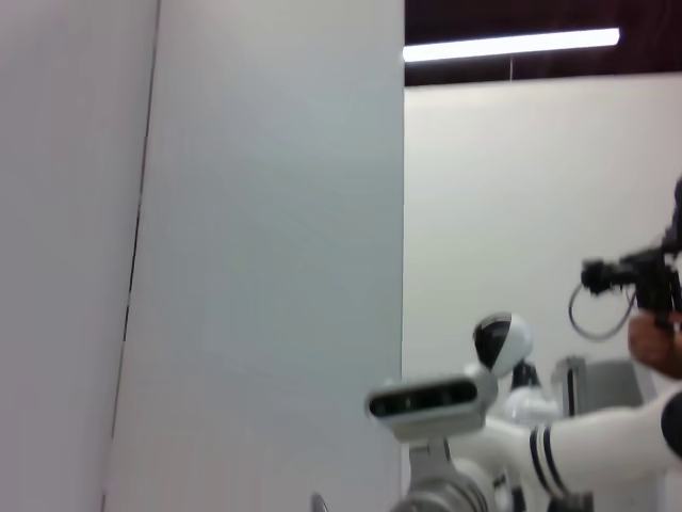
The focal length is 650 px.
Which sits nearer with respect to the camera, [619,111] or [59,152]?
[59,152]

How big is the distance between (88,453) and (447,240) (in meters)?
2.614

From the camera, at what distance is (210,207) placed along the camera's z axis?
0.960m

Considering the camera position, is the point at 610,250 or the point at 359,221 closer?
the point at 359,221

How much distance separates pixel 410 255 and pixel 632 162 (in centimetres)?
136.4

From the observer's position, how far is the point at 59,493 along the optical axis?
31.00 inches

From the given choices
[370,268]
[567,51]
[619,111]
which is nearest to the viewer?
[370,268]

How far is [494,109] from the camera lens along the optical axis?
3685 millimetres

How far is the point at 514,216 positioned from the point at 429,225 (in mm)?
435

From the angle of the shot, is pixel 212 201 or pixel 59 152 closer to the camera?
pixel 59 152

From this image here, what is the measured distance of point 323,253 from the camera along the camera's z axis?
91.5 centimetres

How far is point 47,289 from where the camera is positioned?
0.738 m

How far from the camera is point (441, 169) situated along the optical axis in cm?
356.0

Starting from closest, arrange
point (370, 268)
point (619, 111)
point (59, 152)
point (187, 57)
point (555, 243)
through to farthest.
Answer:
point (59, 152), point (370, 268), point (187, 57), point (555, 243), point (619, 111)

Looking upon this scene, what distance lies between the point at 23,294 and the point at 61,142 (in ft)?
0.608

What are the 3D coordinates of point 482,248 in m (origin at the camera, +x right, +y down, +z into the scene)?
(0.714, -0.050, 3.125)

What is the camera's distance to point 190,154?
3.220 feet

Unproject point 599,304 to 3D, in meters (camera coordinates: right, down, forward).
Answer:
(1.137, 0.197, 2.800)

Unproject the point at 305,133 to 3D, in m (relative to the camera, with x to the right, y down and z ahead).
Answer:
(-0.042, -0.183, 0.951)

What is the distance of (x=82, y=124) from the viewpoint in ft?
2.646

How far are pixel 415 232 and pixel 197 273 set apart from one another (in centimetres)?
255.2

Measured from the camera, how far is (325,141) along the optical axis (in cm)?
94.3

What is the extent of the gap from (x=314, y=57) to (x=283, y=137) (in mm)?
132
